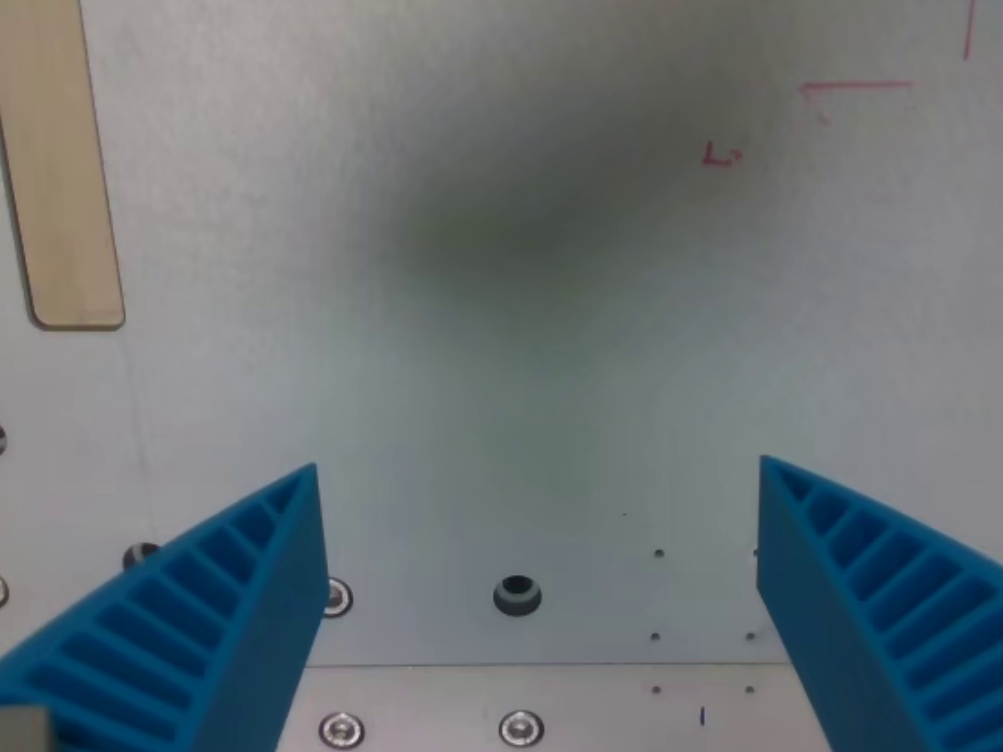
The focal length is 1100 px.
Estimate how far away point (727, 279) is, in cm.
28.4
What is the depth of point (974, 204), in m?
0.277
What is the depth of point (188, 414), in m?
0.296
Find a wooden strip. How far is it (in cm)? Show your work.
Position in the image: (55, 142)
Endpoints: (2, 151), (100, 137)
Apparent size = sqrt((100 - 2)**2 + (151 - 137)**2) = 99 px
Actual size ~ 2.4 cm
Distance = focal length * actual size / apparent size = 1100 * 2.4 / 99 = 26.7 cm
